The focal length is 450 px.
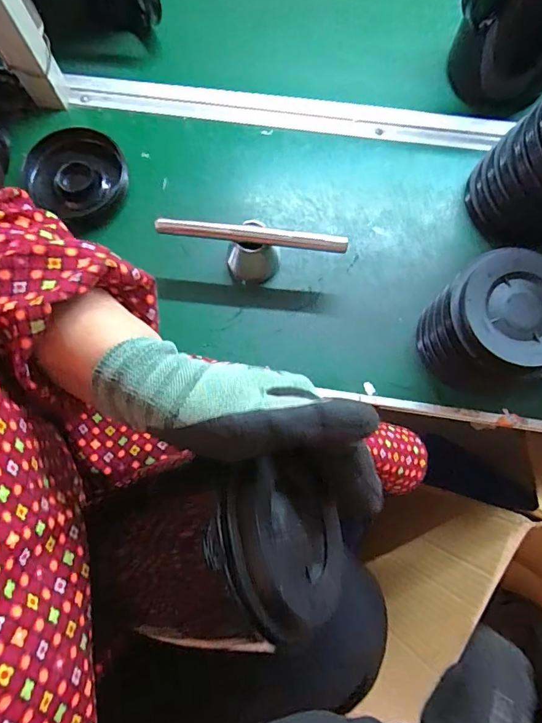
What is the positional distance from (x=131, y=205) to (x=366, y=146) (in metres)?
0.30

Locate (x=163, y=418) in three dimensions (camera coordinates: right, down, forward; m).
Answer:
(-0.055, 0.029, 0.230)

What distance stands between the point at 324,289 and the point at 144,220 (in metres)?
0.23

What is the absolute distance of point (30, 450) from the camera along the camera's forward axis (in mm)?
255

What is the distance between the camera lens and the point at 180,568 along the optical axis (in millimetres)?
259

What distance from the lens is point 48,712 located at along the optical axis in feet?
0.70

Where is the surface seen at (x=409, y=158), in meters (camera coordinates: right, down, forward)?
(0.171, -0.250, 0.570)

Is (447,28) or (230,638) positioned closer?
(230,638)

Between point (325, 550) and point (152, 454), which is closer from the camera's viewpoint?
point (325, 550)

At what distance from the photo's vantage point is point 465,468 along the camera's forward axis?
0.94 m

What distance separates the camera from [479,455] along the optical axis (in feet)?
3.00

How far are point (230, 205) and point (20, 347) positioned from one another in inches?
14.88

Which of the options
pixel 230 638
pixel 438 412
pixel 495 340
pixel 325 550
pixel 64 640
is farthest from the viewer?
pixel 438 412

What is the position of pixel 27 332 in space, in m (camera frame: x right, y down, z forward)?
(-0.130, -0.015, 0.243)

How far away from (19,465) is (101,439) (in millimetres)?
128

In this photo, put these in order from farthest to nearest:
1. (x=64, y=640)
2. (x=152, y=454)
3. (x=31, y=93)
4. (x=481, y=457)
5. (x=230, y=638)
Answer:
(x=481, y=457), (x=31, y=93), (x=152, y=454), (x=230, y=638), (x=64, y=640)

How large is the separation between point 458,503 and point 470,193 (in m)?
0.39

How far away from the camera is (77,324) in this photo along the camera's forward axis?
0.25 meters

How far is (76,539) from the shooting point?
26.9cm

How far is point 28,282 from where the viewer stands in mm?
256

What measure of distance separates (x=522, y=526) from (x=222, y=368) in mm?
431

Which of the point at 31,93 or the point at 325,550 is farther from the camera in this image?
the point at 31,93

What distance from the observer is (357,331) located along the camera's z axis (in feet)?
1.70
